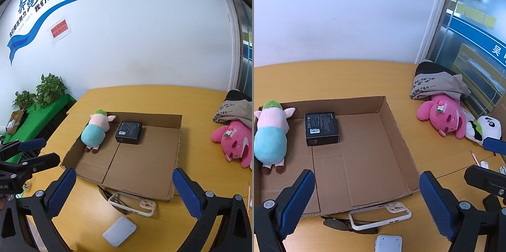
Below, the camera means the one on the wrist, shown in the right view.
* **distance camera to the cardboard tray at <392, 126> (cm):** 49
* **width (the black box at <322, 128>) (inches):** 4
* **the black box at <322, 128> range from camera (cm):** 45
